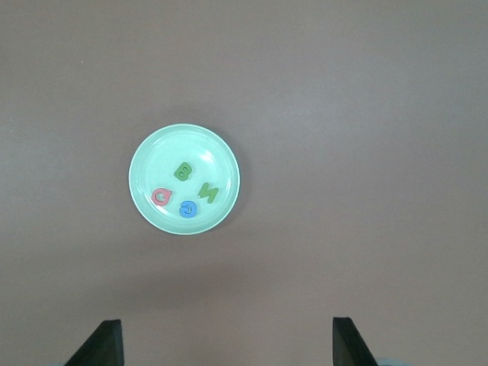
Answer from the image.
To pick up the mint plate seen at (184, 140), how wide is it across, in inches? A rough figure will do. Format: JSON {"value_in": 8}
